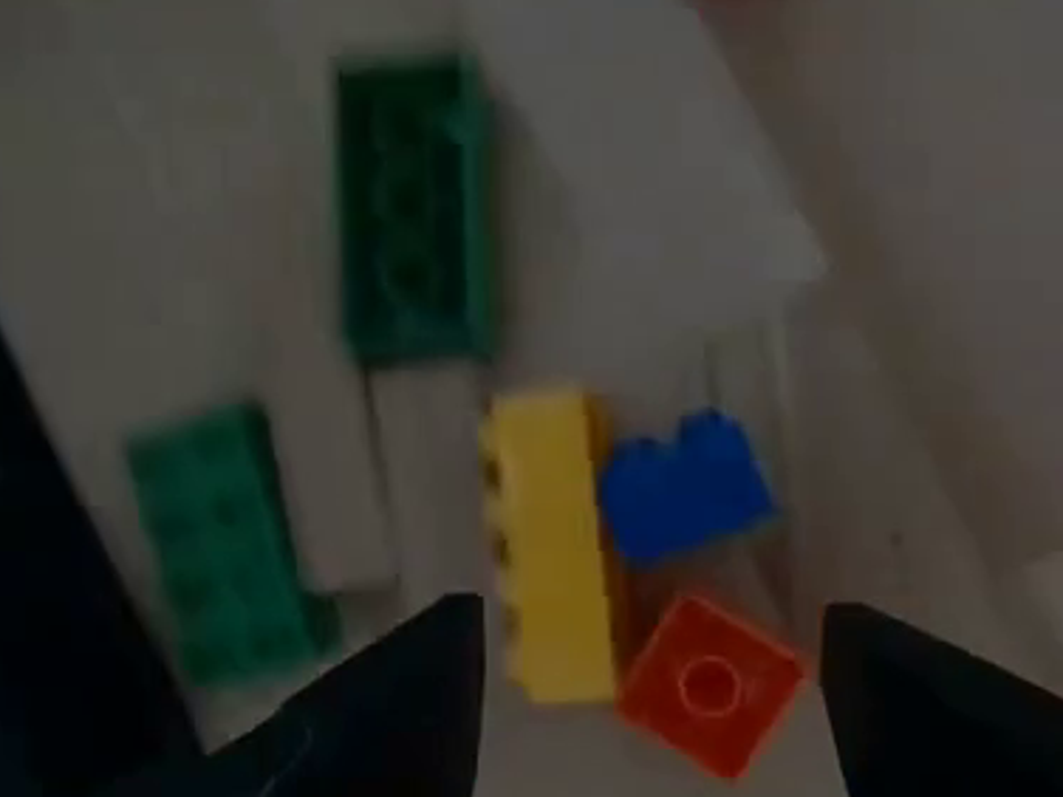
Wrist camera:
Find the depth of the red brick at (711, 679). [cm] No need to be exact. 20
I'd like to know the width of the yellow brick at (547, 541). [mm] 24
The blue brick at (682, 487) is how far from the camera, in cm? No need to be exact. 19
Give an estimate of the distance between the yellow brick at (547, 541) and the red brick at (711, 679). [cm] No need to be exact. 5
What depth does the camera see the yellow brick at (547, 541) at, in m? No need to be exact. 0.19
